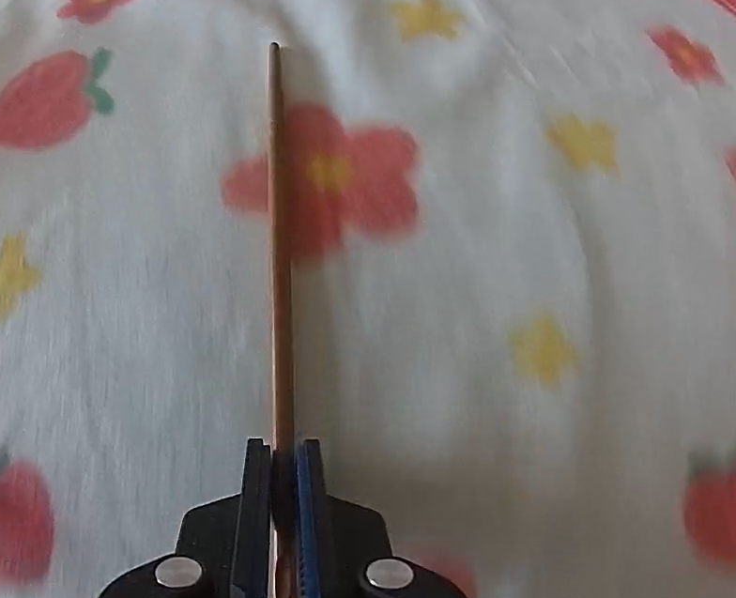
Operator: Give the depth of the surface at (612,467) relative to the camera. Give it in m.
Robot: around 0.131 m
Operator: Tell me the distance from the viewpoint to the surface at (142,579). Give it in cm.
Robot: around 7.1 cm
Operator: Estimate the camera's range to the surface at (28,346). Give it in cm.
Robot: around 13.3 cm
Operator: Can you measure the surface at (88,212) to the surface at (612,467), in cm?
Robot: around 15.8 cm
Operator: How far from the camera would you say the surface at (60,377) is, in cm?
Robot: around 13.0 cm
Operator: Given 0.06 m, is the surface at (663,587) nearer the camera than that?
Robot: no
